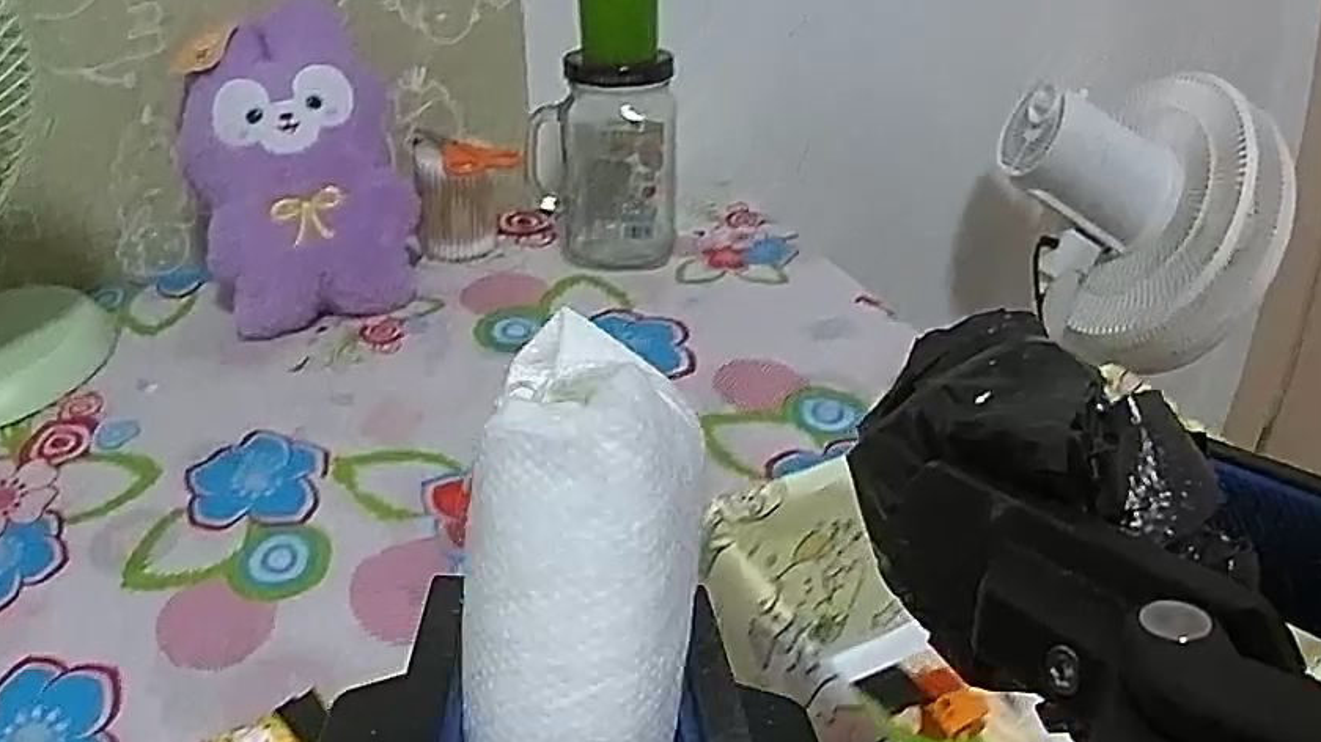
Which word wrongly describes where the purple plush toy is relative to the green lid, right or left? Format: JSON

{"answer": "right"}

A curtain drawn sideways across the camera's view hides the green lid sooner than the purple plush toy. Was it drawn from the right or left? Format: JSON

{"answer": "right"}

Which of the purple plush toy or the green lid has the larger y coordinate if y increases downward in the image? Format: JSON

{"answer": "the purple plush toy"}

